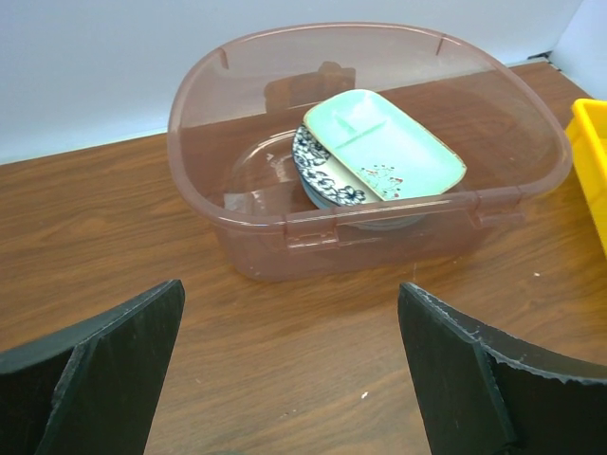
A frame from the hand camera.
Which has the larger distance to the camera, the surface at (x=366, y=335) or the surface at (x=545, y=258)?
The surface at (x=545, y=258).

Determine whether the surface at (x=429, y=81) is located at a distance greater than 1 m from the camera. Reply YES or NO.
NO.

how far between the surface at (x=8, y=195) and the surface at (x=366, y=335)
Roughly 0.523 m.

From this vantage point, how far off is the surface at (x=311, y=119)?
Roughly 0.516 m.

